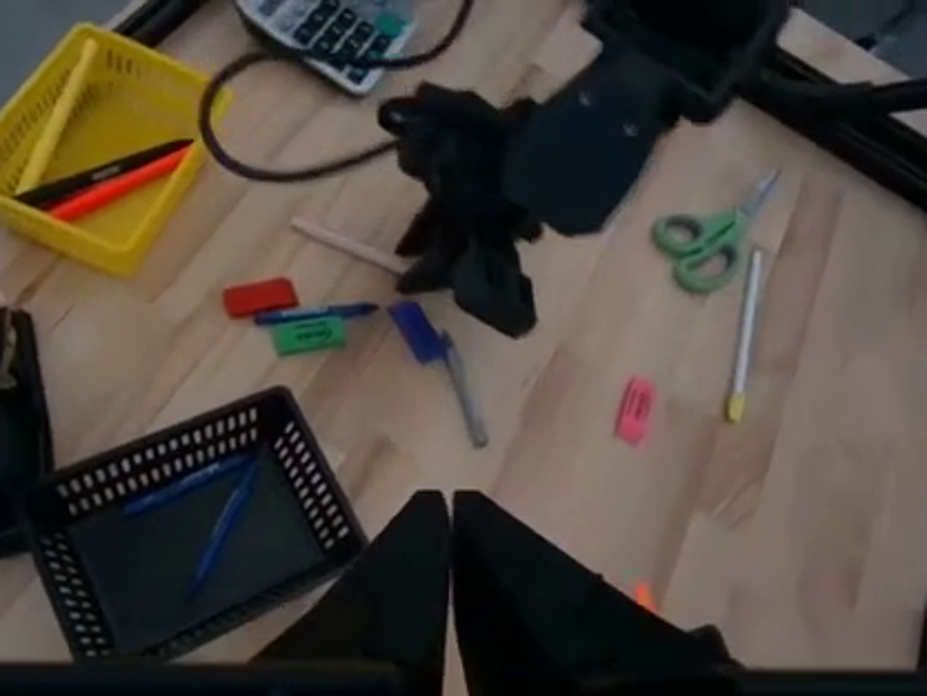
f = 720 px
Q1. Along the direction of approach, how far does the thin pale pink stick lie ahead of the tips?
A1. 0.439 m

Q2. In this wrist-cam shot, is the thin pale pink stick on the left or the right side of the fingers?
A2. Left

